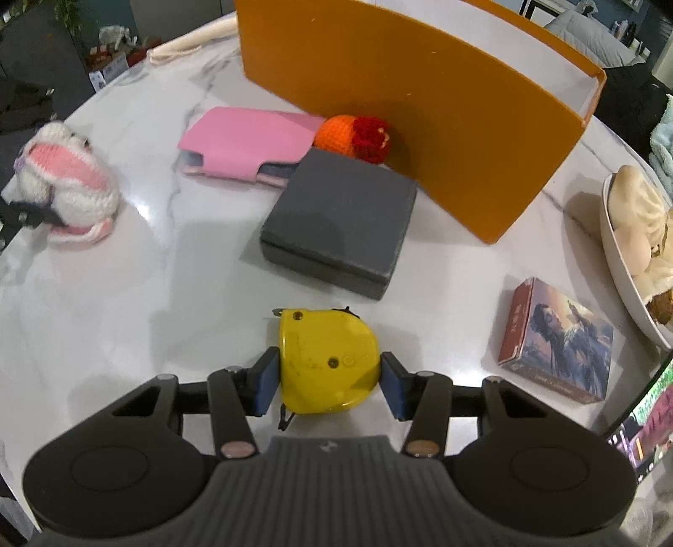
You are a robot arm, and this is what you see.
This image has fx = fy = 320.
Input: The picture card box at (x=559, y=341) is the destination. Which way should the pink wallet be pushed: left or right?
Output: right
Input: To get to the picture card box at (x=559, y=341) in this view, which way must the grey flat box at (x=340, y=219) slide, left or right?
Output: right
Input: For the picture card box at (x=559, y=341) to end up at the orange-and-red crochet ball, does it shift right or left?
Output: left
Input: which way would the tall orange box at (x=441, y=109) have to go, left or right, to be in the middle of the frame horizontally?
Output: left
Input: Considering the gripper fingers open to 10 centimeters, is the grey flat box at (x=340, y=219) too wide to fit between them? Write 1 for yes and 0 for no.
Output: 0
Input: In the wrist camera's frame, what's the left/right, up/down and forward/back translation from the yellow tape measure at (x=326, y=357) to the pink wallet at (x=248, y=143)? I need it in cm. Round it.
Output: 6 centimeters to the left / 13 centimeters up / 7 centimeters forward
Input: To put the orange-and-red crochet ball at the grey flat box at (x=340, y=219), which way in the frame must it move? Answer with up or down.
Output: down
